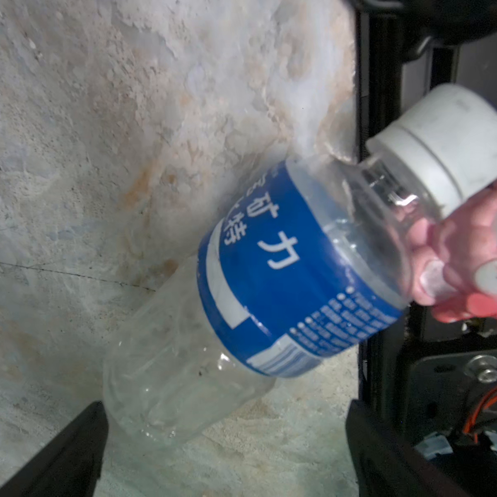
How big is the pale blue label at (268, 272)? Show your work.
Physical size: about 5.5 cm
Edges: (225, 217), (333, 354)
Size in pixels = sqrt((333 - 225)^2 + (354 - 217)^2) = 174 px
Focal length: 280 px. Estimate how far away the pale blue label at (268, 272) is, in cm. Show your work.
Depth = focal length * physical size / size in pixels = 280 * 5.5 / 174 = 8.9 cm
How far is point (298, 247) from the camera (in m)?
0.08
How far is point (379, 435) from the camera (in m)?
0.08
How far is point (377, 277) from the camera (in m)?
0.08
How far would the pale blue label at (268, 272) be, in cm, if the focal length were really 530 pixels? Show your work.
Depth = focal length * physical size / size in pixels = 530 * 5.5 / 174 = 16.8 cm
